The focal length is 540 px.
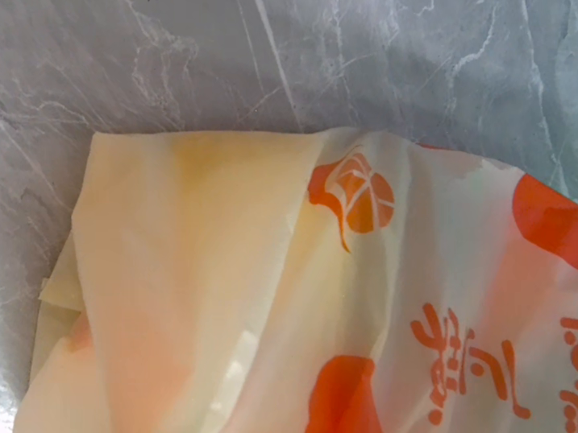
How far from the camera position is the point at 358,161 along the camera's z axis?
19.2 centimetres

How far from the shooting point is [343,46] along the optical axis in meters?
0.252

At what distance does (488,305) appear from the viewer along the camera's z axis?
208mm

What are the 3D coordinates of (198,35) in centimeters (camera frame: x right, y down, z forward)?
(-3.7, -6.7, 21.3)

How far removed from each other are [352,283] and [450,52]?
0.157 metres

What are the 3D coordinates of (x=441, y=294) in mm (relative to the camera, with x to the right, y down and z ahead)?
(46, 23, 193)

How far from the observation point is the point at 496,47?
0.301 m

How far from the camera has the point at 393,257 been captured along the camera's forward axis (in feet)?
0.599

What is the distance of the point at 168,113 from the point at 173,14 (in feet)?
0.117

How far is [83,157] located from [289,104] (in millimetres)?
93

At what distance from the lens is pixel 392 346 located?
0.173 m

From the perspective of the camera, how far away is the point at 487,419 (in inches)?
7.44

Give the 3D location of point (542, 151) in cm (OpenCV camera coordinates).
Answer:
(12.9, -3.3, 33.4)

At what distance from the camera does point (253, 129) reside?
0.235m

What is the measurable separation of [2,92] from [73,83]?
0.086 feet

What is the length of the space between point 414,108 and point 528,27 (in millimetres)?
77

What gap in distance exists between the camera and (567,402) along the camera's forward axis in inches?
8.14
